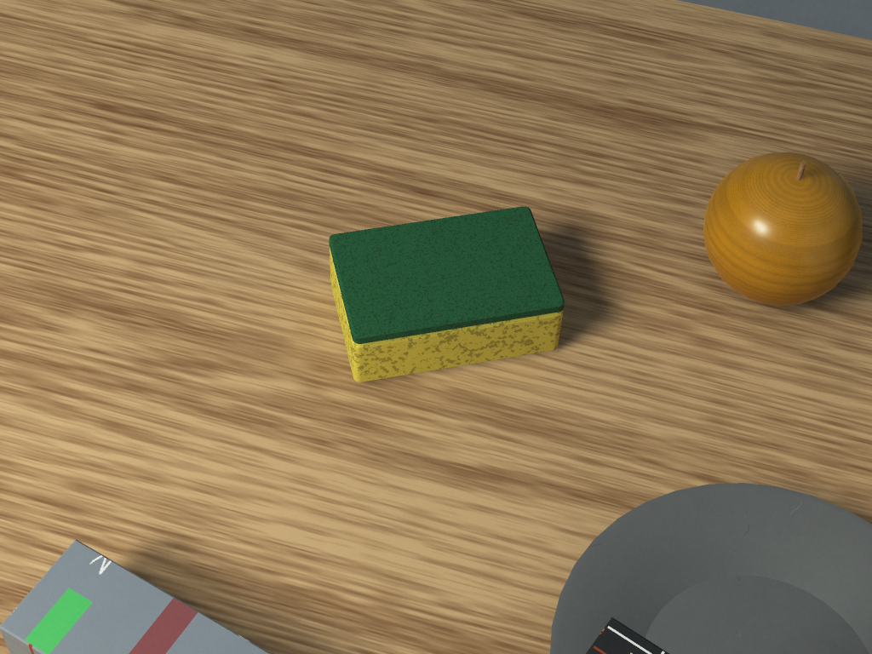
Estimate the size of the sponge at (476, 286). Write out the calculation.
Physical span ≈ 10.2 cm
Opposite edges: (337, 309), (553, 274)
Span in the image = √((553 − 337)² + (309 − 274)²) = 219 px
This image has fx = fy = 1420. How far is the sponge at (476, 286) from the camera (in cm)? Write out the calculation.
Distance = focal length × physical span ÷ span in the image = 1420 × 10.2 ÷ 219 = 66.1 cm
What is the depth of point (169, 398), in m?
0.66
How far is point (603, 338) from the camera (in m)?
0.69
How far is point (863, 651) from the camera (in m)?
0.58
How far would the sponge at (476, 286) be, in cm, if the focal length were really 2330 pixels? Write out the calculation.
Distance = focal length × physical span ÷ span in the image = 2330 × 10.2 ÷ 219 = 108.5 cm
